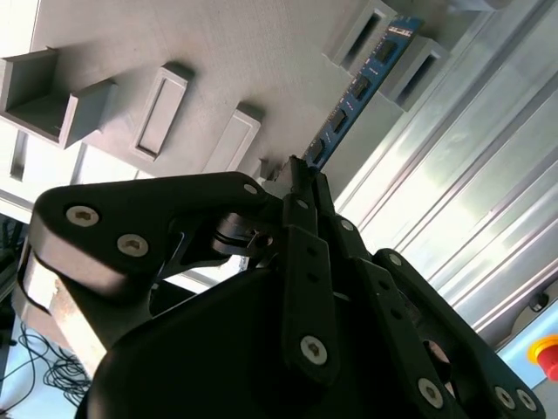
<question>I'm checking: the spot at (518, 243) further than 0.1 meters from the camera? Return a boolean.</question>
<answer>True</answer>
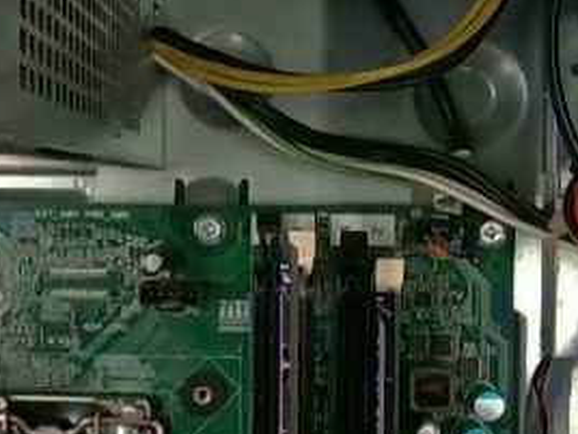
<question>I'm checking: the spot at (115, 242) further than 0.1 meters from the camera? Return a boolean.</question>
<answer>True</answer>
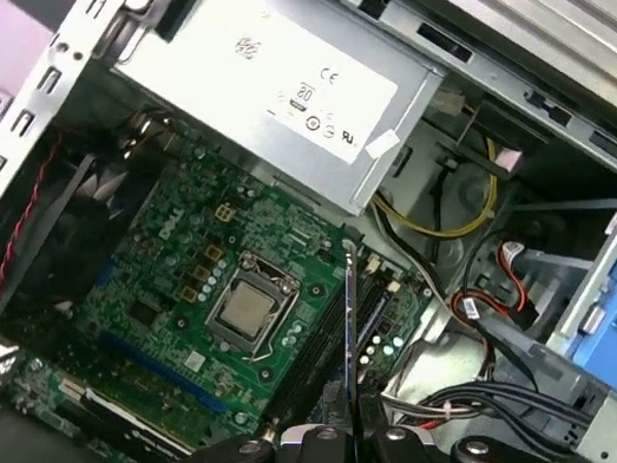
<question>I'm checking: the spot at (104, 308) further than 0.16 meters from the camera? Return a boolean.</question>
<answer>True</answer>
